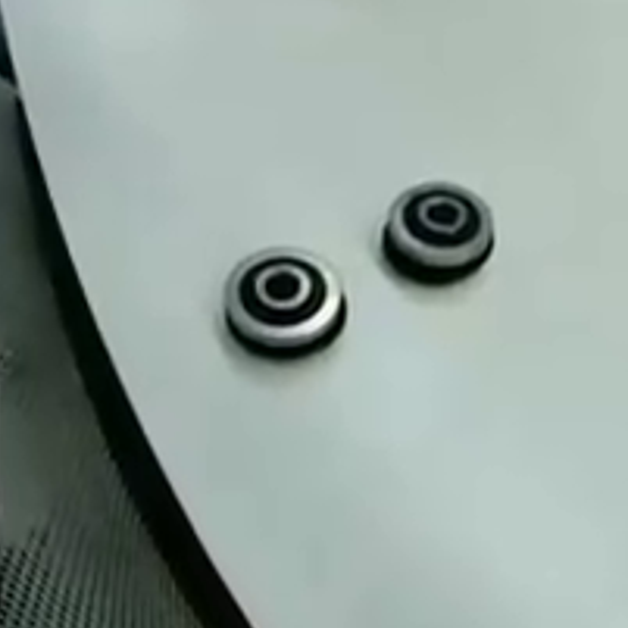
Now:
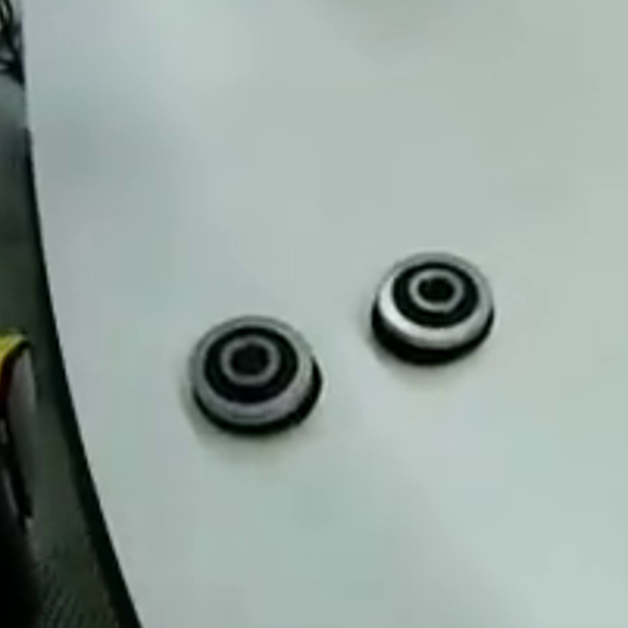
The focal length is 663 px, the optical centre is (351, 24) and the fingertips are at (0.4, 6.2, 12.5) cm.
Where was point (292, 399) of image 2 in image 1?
[323, 322]
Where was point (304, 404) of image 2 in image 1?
[334, 325]
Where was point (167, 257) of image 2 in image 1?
[178, 199]
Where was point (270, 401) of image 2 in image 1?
[303, 324]
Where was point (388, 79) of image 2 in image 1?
[364, 32]
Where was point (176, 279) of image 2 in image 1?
[191, 219]
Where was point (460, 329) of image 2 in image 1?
[466, 248]
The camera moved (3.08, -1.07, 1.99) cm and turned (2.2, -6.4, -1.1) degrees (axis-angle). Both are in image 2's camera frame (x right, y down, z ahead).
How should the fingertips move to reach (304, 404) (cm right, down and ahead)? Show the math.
Same point in image 1: (334, 325)
Lens distortion: significant, but it mostly cancels in the depth
With the camera's turn undone = (334, 325) rotated by (-2.2, 6.4, 1.1) degrees = (402, 358)
Shift in x = 402 - 304 = 98 px
Pixels from centre = 402 - 351 = 51 px
Depth = (focal length * move right - pixels from centre * move ahead) / shift = (663 * 3.08 - 51 * 1.99) / 98 = (2042.04 - 101.49) / 98 = 1940.55 / 98 = 19.8 cm
Right of the camera ≈ -1.6 cm
Down from the camera ≈ 12.9 cm
Offset = (right, down, depth) - fingertips = (-1.6, 12.9, 19.8) - (0.4, 6.2, 12.5) = (-2.0, 6.7, 7.3) cm
Between the fingers? no
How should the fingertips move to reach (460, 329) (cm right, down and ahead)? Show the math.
Same point in image 1: (466, 248)
Lens distortion: significant, but it mostly cancels in the depth
With the camera's turn undone = (466, 248) rotated by (-2.2, 6.4, 1.1) degrees = (542, 286)
Shift in x = 542 - 460 = 82 px
Pixels from centre = 542 - 351 = 191 px
Depth = (focal length * move right - pixels from centre * move ahead) / shift = (663 * 3.08 - 191 * 1.99) / 82 = (2042.04 - 380.09) / 82 = 1661.95 / 82 = 20.3 cm
Right of the camera ≈ 3.6 cm
Down from the camera ≈ 10.2 cm
Offset = (right, down, depth) - fingertips = (3.6, 10.2, 20.3) - (0.4, 6.2, 12.5) = (3.2, 4.0, 7.8) cm
Between the fingers? no
